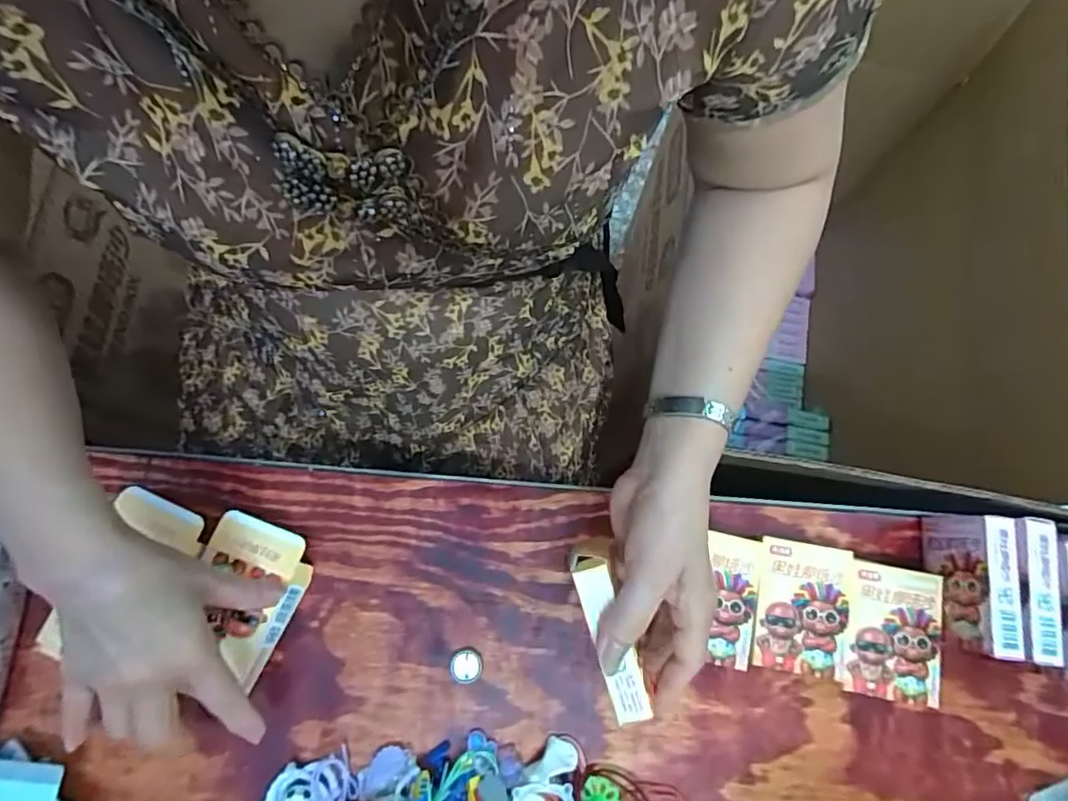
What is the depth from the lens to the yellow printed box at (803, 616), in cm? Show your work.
Opposite edges: (808, 543), (797, 674)
Real span parallel to the image plane: about 9.8 cm
Span in the image = sqrt((808 - 797)^2 + (674 - 543)^2) = 131 px
Focal length: about 570 px
Distance from the camera = focal length * real span / span in the image = 570 * 9.8 / 131 = 42.6 cm
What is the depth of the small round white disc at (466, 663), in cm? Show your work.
Opposite edges: (466, 647), (466, 684)
Real span parallel to the image plane: about 2.7 cm
Span in the image = 684 - 647 = 37 px
Distance from the camera = focal length * real span / span in the image = 570 * 2.7 / 37 = 41.6 cm
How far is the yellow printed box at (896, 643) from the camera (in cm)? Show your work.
Opposite edges: (889, 565), (890, 701)
Real span parallel to the image plane: about 10.1 cm
Span in the image = sqrt((890 - 889)^2 + (701 - 565)^2) = 136 px
Distance from the camera = focal length * real span / span in the image = 570 * 10.1 / 136 = 42.3 cm
